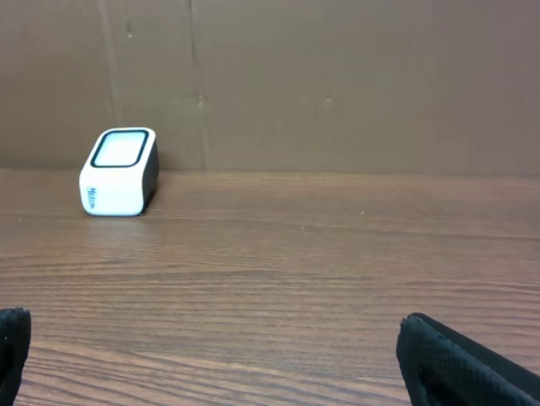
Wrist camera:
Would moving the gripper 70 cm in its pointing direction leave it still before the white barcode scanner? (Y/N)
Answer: N
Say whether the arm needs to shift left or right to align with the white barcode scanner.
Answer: Left
